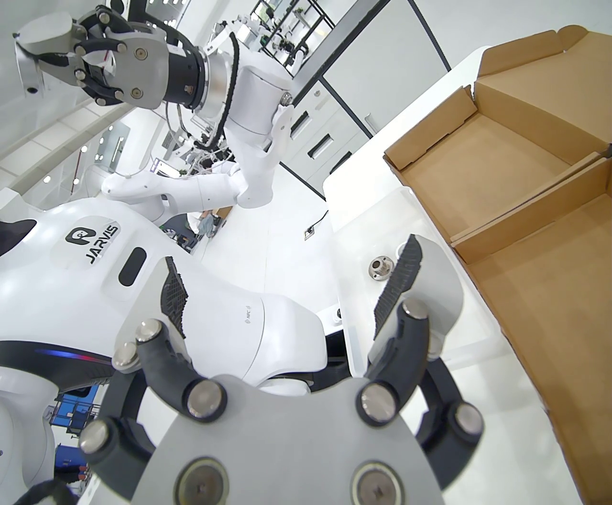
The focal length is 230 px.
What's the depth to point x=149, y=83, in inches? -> 9 in from the camera.
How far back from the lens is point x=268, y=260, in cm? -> 262 cm or so.
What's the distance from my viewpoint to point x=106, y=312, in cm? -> Depth: 29 cm.
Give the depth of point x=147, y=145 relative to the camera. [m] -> It's roughly 5.52 m from the lens.
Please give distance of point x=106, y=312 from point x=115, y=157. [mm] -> Estimated: 6829 mm.
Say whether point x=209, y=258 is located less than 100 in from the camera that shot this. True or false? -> False
